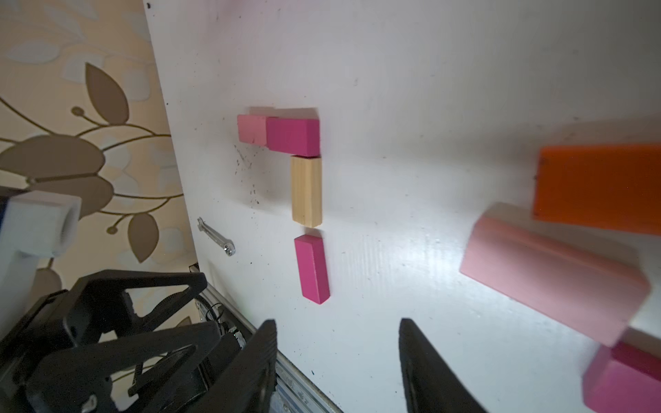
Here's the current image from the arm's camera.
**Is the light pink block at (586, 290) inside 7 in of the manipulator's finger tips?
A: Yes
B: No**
A: Yes

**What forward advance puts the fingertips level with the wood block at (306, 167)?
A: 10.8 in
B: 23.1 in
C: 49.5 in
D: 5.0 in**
D: 5.0 in

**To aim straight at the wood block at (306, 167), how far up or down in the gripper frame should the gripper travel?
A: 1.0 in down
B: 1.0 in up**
B: 1.0 in up

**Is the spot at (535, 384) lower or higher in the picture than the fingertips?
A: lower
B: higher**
A: lower

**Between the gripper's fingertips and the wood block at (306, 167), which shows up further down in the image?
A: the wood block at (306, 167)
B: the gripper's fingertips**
B: the gripper's fingertips

